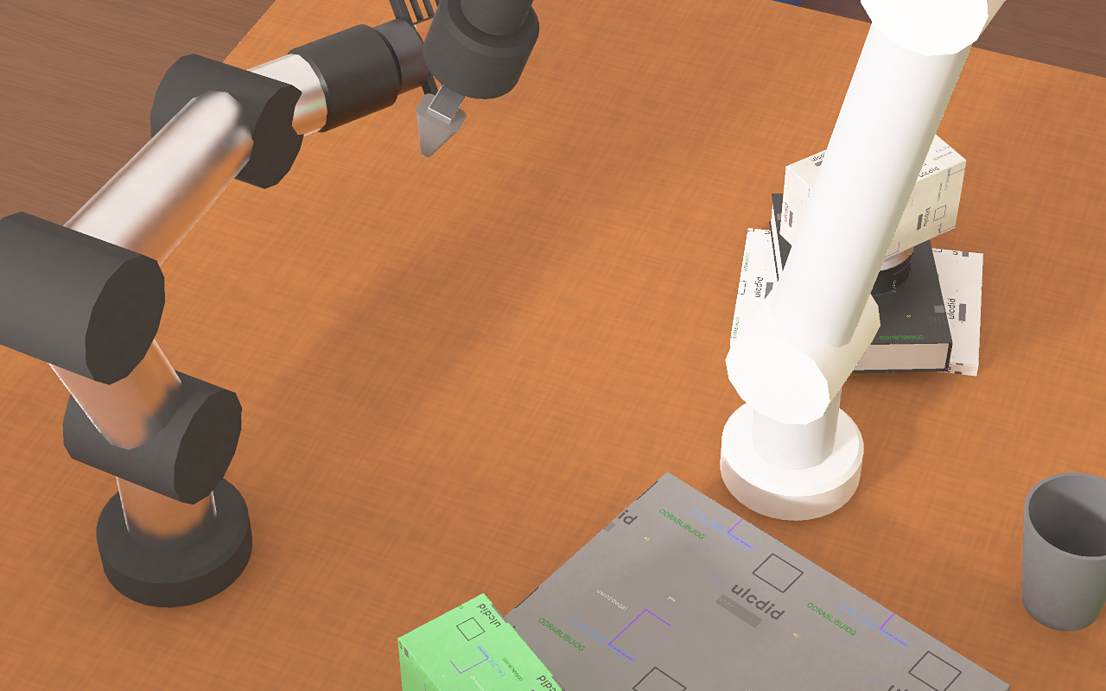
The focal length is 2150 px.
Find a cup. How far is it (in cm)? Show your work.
Pixel: (1071, 529)
Edges: (1063, 473), (1063, 630)
Span in the image = 630 - 473 = 157 px
Real span ≈ 11.1 cm
Depth = focal length * real span / span in the image = 2150 * 11.1 / 157 = 152.0 cm
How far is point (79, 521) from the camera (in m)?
1.594
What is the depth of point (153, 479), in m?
1.442
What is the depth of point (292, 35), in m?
2.024
